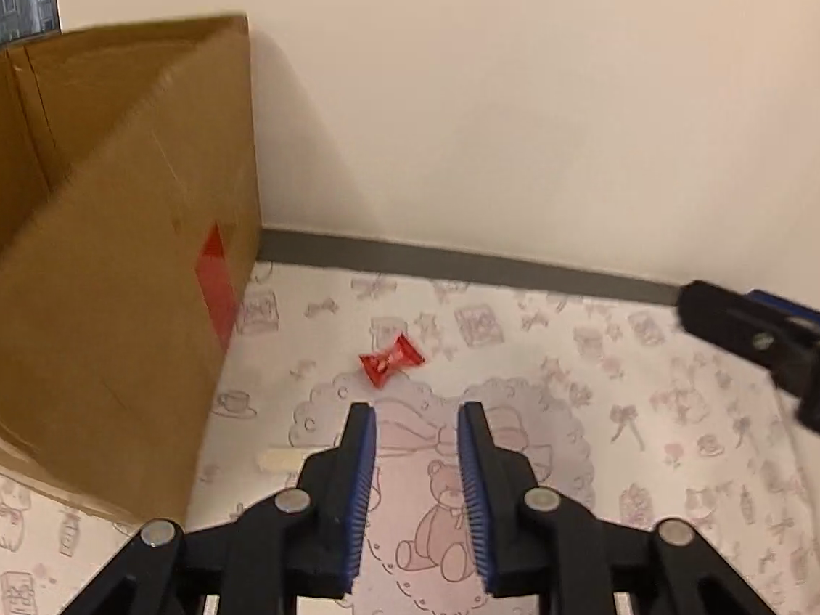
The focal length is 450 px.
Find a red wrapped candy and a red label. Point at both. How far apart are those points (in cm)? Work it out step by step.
Red wrapped candy: at (392, 365), depth ≈ 34.0 cm
Red label: at (215, 284), depth ≈ 28.5 cm
Offset across the image ≈ 13.5 cm
Depth offset = 34.0 - 28.5 = 5.5 cm
Distance = √(offset across the image² + depth offset²) = √(13.5² + 5.5²) = 14.6 cm
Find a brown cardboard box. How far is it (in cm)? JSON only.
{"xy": [65, 284], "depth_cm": 12.0}
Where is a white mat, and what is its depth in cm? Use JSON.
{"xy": [659, 401], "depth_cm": 36.7}
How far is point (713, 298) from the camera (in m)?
0.118
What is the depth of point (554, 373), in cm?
37.1
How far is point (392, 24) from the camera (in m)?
0.278
